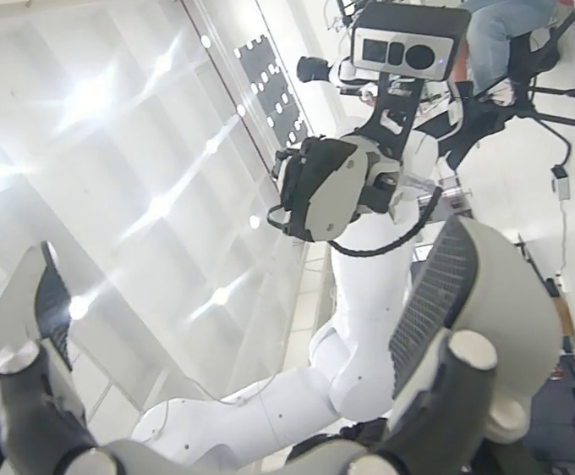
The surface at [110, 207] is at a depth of 212.0 inches.
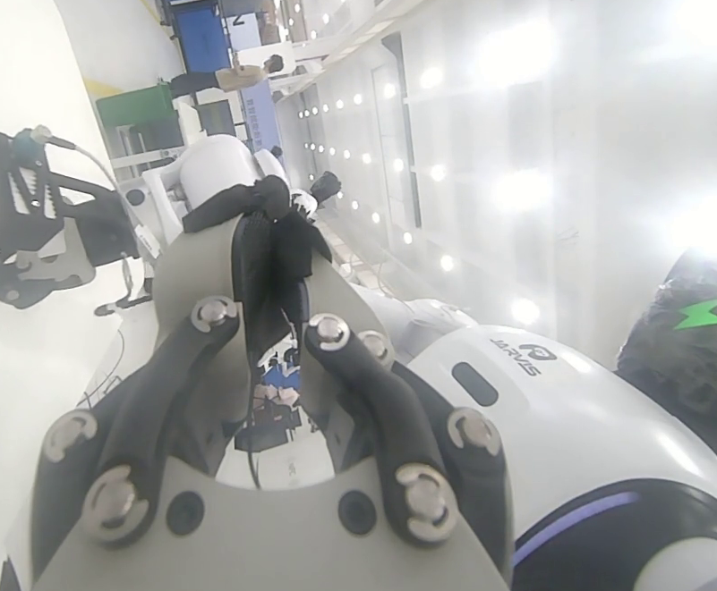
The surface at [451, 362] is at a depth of 21.2 inches.
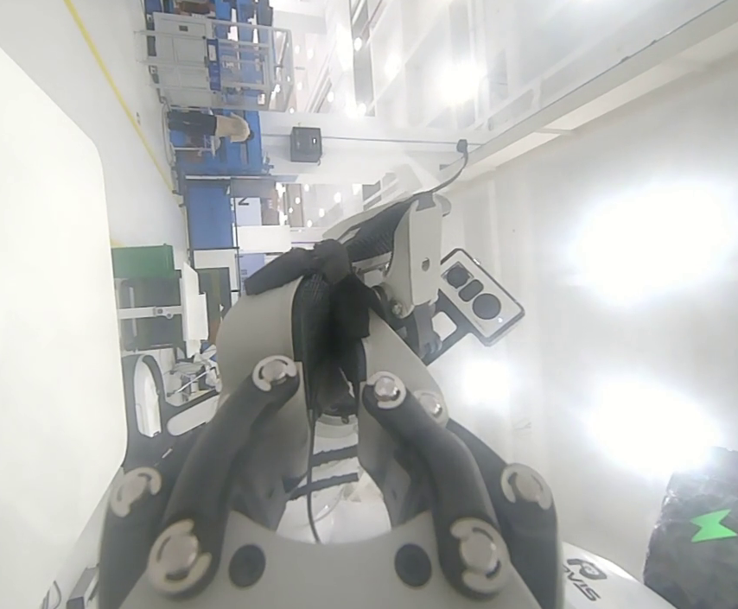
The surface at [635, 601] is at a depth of 16.1 inches.
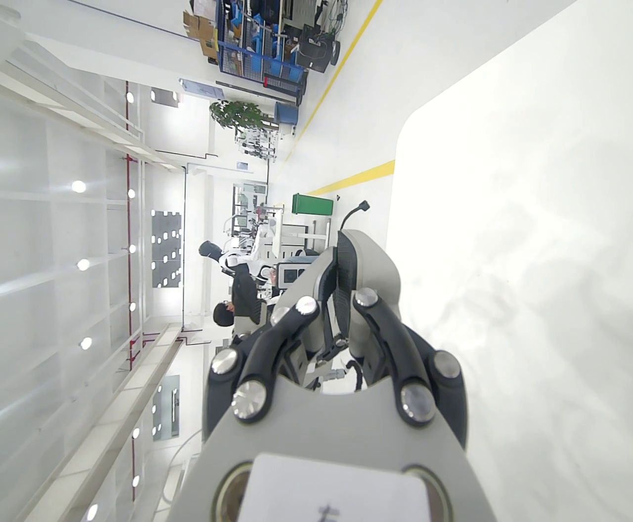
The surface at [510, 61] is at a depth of 9.7 inches.
